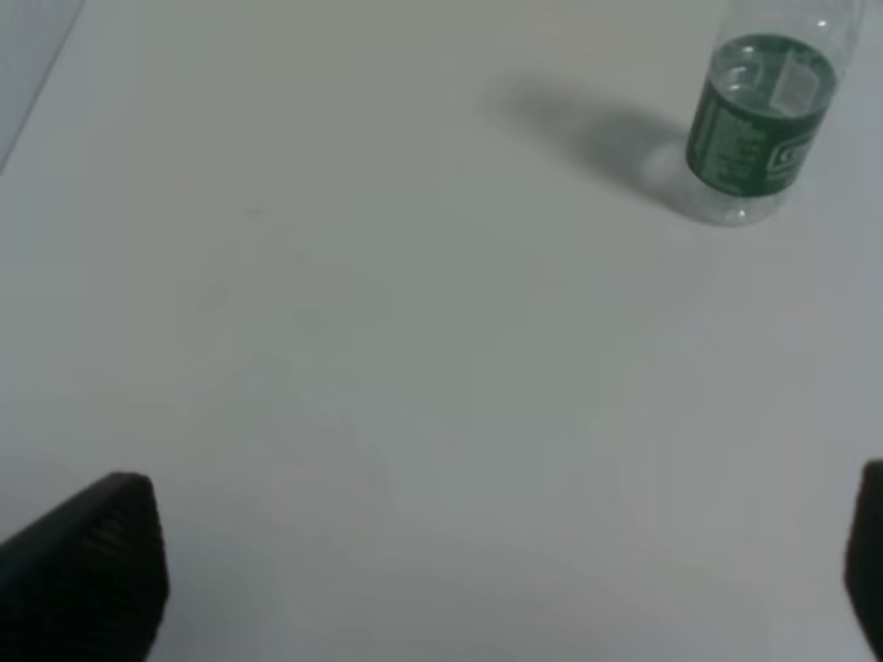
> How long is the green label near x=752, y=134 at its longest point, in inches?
It's about 3.1 in long.
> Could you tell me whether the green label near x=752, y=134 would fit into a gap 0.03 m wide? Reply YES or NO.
NO
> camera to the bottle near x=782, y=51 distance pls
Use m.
Looks like 0.375 m.
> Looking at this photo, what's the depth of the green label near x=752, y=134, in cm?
The depth is 39.5 cm.
